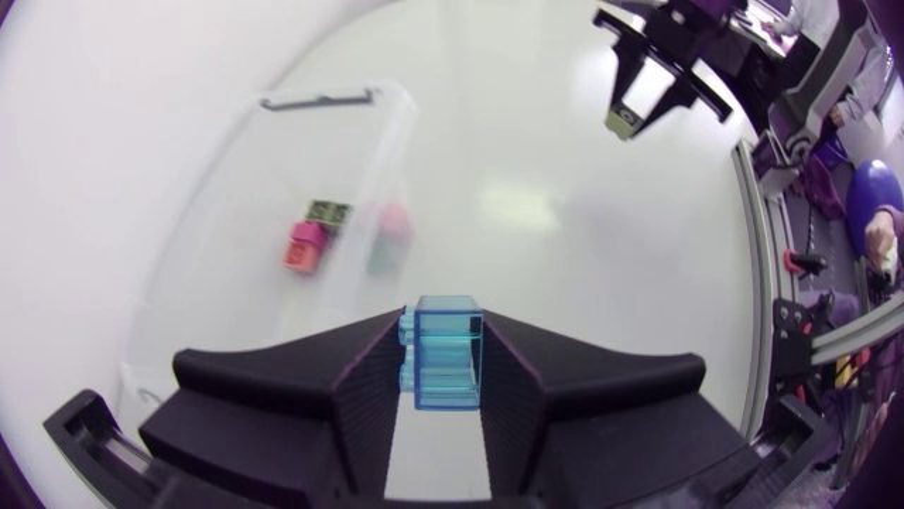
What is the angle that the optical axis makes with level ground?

About 67 degrees

